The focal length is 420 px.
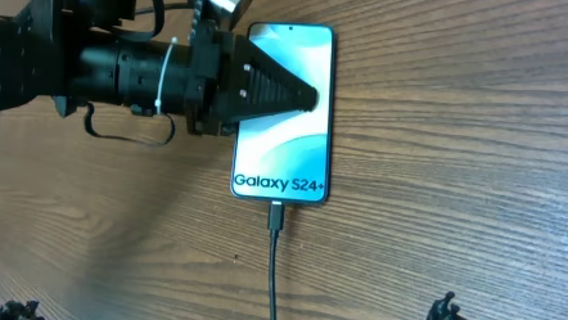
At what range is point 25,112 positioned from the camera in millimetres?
753

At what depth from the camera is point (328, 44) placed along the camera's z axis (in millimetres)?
369

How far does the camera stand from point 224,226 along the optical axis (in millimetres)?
386

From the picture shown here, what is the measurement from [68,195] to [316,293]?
1.375 ft

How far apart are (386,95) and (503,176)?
0.338 feet

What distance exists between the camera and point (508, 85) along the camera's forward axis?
28.9 cm

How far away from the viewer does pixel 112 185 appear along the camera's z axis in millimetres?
511

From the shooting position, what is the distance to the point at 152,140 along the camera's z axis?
0.489 m

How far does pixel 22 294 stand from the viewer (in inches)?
22.16

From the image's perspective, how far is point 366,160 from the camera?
32.7 centimetres

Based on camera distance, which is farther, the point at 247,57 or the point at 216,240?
the point at 216,240

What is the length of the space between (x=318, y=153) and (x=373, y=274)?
101 millimetres

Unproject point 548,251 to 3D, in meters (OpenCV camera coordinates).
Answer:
(0.147, 0.052, 0.249)

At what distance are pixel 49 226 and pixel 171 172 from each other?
263 millimetres

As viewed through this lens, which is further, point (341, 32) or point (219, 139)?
point (219, 139)

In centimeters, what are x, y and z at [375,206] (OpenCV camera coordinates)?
(6.6, 3.4, 31.2)

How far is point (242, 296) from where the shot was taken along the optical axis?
13.83 inches

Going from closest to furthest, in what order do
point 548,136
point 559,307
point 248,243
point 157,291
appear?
point 559,307, point 548,136, point 248,243, point 157,291

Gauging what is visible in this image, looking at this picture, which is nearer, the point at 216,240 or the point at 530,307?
the point at 530,307

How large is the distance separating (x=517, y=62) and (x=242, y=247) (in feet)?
0.810

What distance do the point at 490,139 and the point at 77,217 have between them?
1.608 feet

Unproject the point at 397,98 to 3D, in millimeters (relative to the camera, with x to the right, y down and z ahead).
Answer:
(85, -46, 329)

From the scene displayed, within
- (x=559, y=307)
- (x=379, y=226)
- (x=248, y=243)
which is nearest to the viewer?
(x=559, y=307)
